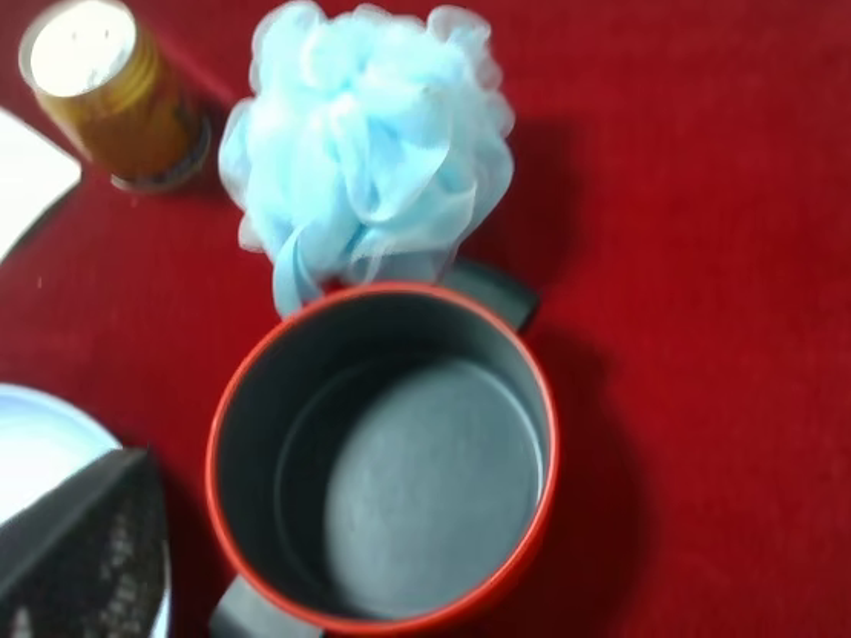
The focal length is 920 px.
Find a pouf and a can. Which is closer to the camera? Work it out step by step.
Pouf: pixel (370, 149), depth ≈ 40.3 cm
Can: pixel (108, 86), depth ≈ 45.1 cm
Depths: 40.3 < 45.1
Closer to the camera: pouf
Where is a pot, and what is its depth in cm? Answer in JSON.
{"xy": [385, 462], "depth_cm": 44.1}
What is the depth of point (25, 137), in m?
0.545
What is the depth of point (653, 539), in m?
0.417
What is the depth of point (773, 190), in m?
0.484
